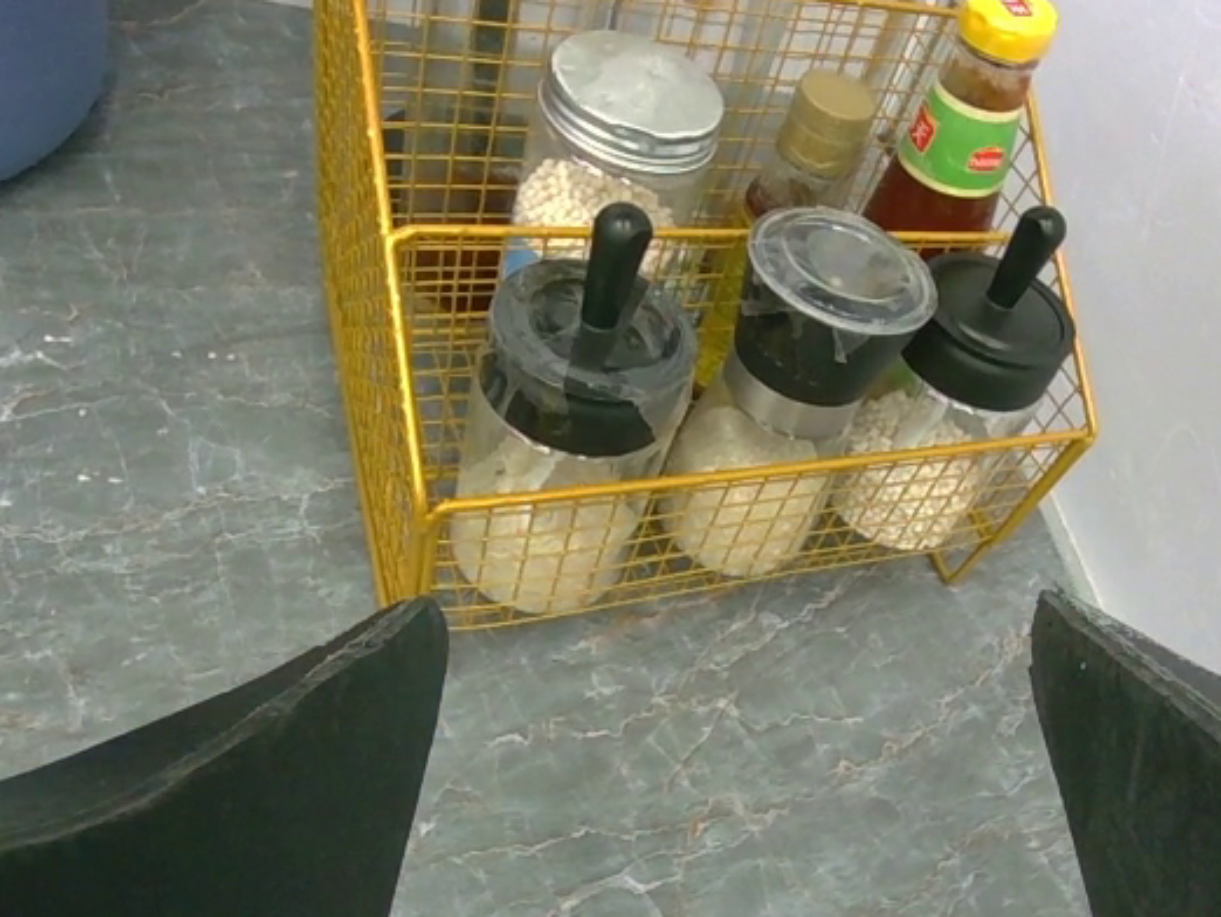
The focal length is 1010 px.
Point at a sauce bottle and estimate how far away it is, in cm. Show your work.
Position in the image: (936, 195)
Opposite edges: (928, 94), (1018, 137)
Apparent size = √((1018 − 928)² + (137 − 94)²) = 100 px
Actual size ≈ 3.6 cm
Depth = focal length × actual size / apparent size = 1010 × 3.6 / 100 = 36.4 cm
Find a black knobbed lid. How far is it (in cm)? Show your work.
Position in the image: (992, 345)
Opposite edges: (972, 405), (1029, 212)
Apparent size = √((1029 − 972)² + (405 − 212)²) = 201 px
Actual size ≈ 6.9 cm
Depth = focal length × actual size / apparent size = 1010 × 6.9 / 201 = 34.7 cm
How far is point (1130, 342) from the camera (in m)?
0.548
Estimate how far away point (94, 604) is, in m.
0.354
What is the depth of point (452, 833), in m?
0.345
